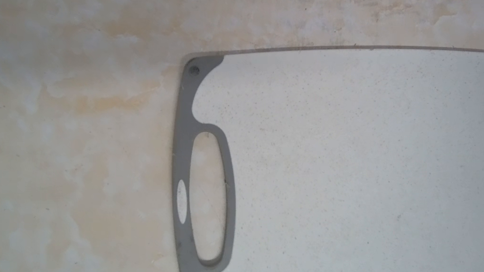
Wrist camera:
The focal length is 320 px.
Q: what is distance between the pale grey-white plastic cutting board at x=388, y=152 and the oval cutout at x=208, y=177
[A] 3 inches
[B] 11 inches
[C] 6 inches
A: C
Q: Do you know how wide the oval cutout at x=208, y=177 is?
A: 1 inch
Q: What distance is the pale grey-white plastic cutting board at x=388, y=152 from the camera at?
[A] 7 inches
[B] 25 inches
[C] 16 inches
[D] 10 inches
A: D
